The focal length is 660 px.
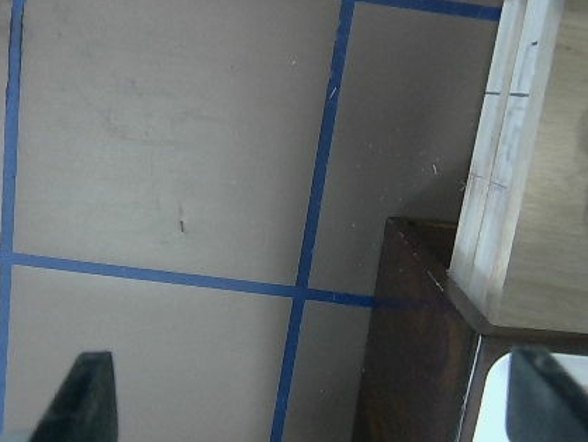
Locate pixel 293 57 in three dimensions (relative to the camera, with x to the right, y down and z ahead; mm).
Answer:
(-1, -123, 488)

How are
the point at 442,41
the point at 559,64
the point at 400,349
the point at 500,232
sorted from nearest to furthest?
the point at 500,232, the point at 559,64, the point at 400,349, the point at 442,41

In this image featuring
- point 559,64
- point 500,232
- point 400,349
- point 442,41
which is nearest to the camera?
point 500,232

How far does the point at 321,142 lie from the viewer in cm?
50.7

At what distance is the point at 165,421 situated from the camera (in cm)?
56.5

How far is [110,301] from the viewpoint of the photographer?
532 millimetres

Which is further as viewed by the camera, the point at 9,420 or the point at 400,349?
the point at 9,420

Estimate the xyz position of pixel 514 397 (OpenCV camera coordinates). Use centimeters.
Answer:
(4.7, 3.7, 14.3)

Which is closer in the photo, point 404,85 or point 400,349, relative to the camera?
point 400,349

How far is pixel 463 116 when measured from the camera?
50.8 centimetres

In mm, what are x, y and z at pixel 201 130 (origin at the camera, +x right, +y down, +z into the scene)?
(-71, -69, 499)

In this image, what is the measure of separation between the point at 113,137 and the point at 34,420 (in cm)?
25.6

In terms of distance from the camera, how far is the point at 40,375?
0.547 meters

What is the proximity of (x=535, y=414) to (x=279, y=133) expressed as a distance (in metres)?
0.391

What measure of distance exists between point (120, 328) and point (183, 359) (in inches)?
2.30

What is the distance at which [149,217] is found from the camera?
0.515 m

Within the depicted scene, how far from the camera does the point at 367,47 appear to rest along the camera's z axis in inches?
19.26

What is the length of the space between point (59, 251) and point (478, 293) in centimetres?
32.6

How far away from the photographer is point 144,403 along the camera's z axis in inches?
22.03

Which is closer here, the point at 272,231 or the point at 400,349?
the point at 400,349

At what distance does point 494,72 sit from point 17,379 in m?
0.442

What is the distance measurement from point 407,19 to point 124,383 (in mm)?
371

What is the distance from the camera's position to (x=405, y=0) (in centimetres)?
48.2
